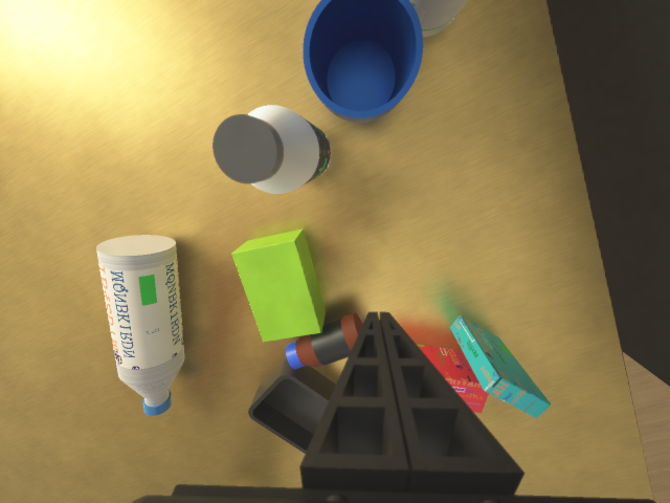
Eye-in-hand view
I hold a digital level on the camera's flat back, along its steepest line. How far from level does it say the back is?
about 19°
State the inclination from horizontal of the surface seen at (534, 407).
about 0°
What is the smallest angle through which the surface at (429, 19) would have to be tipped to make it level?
about 90°
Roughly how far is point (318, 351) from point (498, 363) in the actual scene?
about 17.5 cm
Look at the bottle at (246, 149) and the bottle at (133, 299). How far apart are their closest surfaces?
about 13.9 cm
